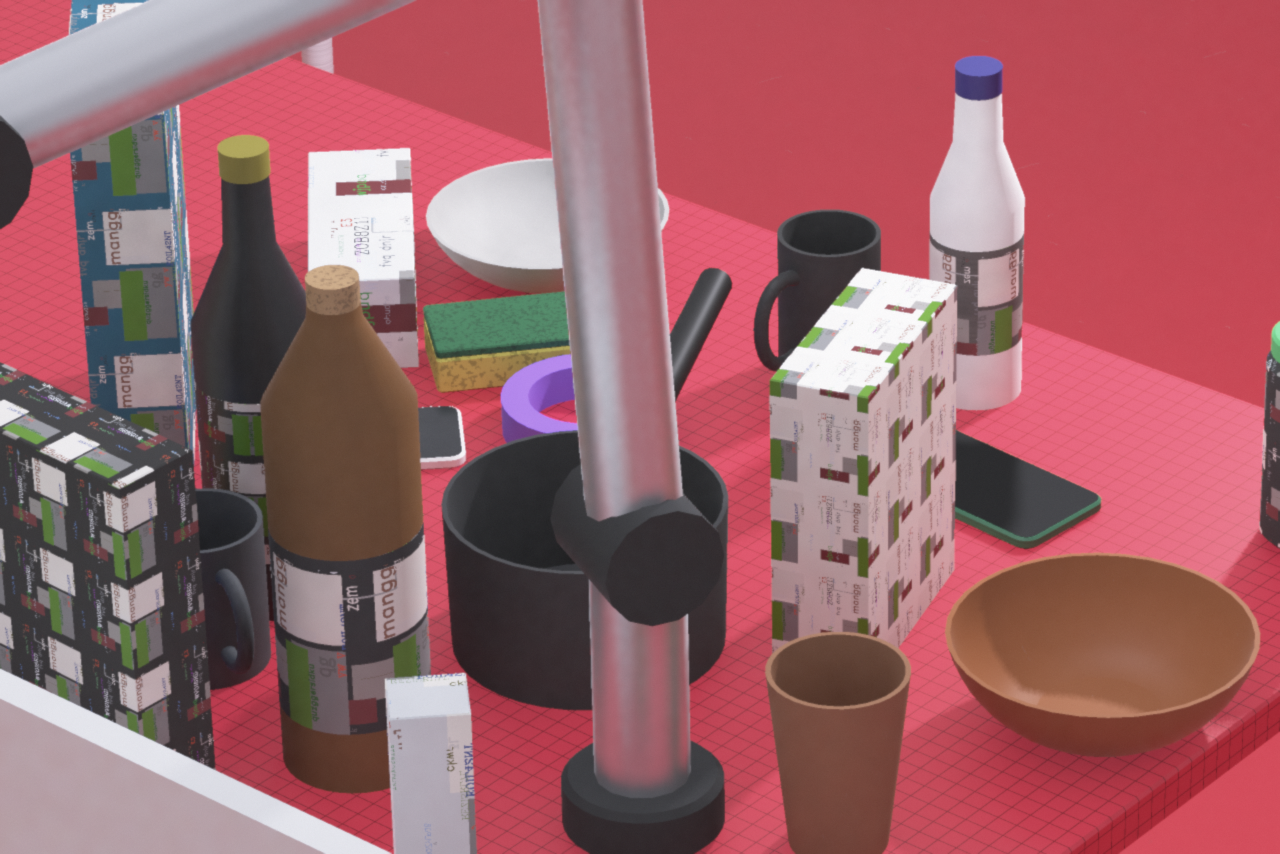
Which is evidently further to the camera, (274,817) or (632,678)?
(632,678)

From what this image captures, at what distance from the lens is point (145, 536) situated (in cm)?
280.7

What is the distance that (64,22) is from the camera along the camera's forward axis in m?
3.90

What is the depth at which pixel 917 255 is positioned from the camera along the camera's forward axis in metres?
5.18

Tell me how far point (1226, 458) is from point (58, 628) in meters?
0.82

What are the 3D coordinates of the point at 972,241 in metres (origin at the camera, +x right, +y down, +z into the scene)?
(0.211, -0.118, 3.297)

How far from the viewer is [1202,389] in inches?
132.87

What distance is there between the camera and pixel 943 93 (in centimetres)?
550.5

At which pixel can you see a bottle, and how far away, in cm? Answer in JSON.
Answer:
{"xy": [981, 240], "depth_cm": 329.7}

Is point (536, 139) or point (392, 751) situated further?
point (536, 139)

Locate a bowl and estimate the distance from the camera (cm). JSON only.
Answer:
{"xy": [1102, 650], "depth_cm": 307.8}

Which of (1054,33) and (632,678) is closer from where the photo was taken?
(632,678)

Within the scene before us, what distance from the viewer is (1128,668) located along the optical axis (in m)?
3.07

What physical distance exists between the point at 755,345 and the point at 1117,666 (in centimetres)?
39.2

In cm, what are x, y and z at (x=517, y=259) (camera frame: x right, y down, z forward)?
(-8.3, -11.4, 354.5)

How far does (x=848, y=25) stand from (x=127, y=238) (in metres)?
2.57

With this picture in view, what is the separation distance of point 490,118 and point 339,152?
1929 millimetres

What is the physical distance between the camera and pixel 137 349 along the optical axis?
320.1 centimetres

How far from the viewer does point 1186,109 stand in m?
5.46
